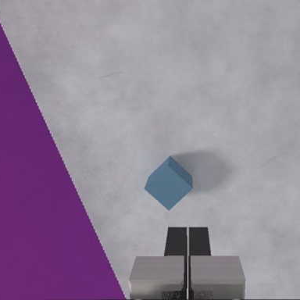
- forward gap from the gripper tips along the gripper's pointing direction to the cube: 10.4 inches
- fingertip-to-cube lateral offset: Left: 1.2 inches
